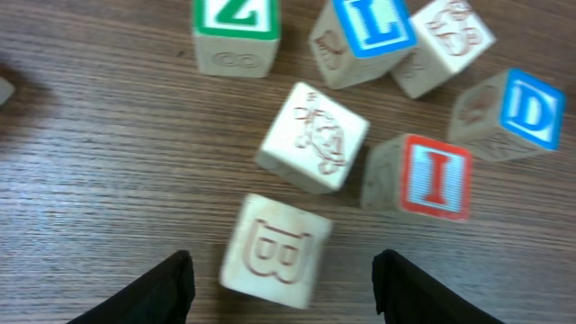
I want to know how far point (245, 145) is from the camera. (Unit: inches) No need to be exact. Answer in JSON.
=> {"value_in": 5}
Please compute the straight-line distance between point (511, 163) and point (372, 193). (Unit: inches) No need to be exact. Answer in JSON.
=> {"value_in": 4}
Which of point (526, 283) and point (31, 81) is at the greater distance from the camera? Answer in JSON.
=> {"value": "point (526, 283)"}
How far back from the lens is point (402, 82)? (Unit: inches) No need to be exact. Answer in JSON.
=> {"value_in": 6}
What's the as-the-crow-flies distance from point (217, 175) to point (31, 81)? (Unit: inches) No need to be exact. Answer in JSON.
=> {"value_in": 3}
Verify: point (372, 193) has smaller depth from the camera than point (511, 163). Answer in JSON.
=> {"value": true}
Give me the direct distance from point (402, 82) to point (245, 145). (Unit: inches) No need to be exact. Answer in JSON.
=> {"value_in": 3}
